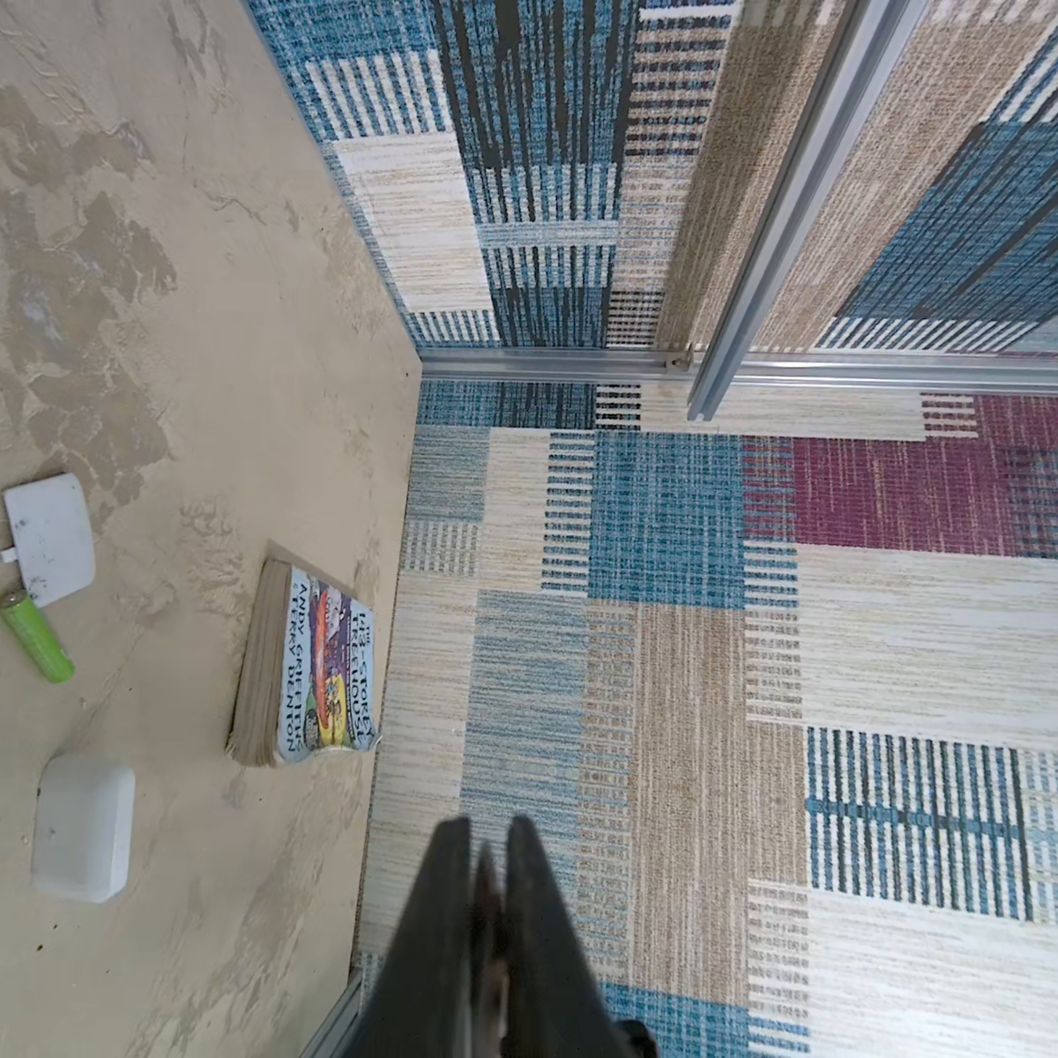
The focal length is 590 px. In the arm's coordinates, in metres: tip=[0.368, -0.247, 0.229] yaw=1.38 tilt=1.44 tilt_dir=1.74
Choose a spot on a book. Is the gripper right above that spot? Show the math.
Book: at (305, 681)
Spot straight below the gripper: left of the image
Offset right in the image ≈ 0.324 m
Offset up in the image ≈ -0.106 m
Image right, in the arm's axes = (cos(yaw), sin(yaw)) = (cos(1.38), sin(1.38)) = (0.190, 0.982)
Image up, in the arm's axes = (-sin(yaw), cos(yaw)) = (-0.982, 0.190)
Move = offset right × image right + offset up × image up = 0.324 × (0.190, 0.982) + (-0.106) × (-0.982, 0.190) = (0.166, 0.298) m
Target = tip + move = (0.368, -0.247) + (0.166, 0.298) = (0.534, 0.051) m
Length of the move = √(0.166² + 0.298²) = 0.341 m
Lined up (within 0.02 m)? 0.341 ≥ 0.02, so no
